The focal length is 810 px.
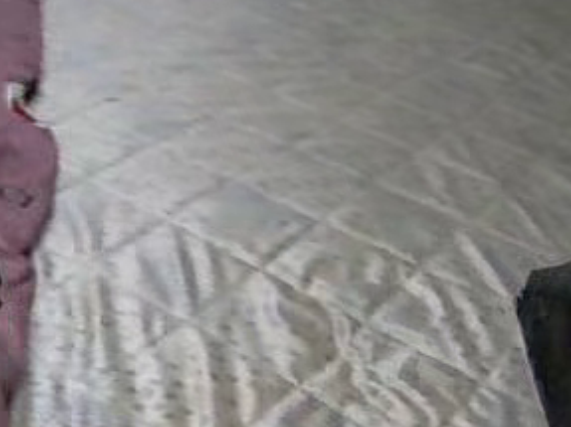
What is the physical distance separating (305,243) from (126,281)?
0.162 m

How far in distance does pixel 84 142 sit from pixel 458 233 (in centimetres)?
35.8

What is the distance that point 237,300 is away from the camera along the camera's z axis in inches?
24.32

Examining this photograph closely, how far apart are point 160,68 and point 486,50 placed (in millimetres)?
457

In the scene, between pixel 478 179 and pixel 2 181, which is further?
pixel 478 179

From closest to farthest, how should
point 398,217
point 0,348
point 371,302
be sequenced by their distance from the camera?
point 0,348, point 371,302, point 398,217

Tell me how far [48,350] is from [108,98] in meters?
0.379

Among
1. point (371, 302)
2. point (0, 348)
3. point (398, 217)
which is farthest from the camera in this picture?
point (398, 217)

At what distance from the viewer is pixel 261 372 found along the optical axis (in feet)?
1.837

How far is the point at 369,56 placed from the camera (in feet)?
3.456

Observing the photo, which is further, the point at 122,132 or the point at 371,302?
the point at 122,132

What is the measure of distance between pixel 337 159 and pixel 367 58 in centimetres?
27.3

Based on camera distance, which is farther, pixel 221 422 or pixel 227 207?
pixel 227 207

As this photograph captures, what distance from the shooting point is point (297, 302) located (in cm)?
62.8

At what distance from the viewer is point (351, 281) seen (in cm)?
66.3

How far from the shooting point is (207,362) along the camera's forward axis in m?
0.558

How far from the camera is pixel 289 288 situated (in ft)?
2.099

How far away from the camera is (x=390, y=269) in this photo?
68.5 centimetres

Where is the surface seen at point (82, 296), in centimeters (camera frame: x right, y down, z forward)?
(-15.1, 6.3, 59.0)

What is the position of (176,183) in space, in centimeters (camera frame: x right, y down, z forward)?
(-10.1, -2.6, 73.7)

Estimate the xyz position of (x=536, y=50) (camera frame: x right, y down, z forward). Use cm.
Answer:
(33.5, -21.9, 115.2)

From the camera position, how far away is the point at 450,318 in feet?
2.110

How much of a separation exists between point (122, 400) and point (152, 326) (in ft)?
0.243
